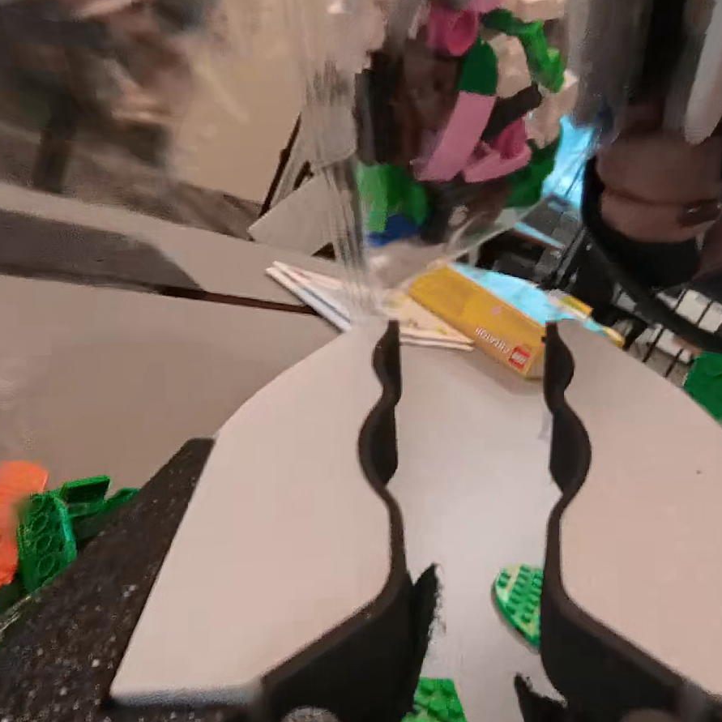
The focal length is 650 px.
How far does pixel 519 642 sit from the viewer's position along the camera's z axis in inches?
10.80

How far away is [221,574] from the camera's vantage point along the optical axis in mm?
77

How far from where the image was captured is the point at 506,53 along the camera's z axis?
10.0cm

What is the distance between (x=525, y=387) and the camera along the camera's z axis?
2.166 feet

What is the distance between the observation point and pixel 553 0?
4.09 inches

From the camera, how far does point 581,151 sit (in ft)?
0.53
